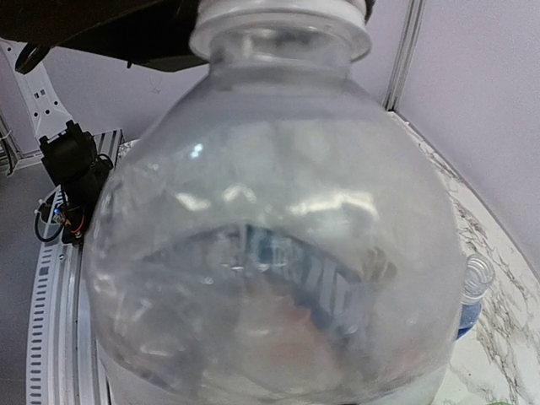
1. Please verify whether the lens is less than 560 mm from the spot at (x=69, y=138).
yes
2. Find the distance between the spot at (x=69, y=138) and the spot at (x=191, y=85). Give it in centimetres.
32.6 cm
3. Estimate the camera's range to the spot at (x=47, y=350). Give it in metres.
0.275 m
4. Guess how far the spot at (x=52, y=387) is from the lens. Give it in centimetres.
24.3 cm
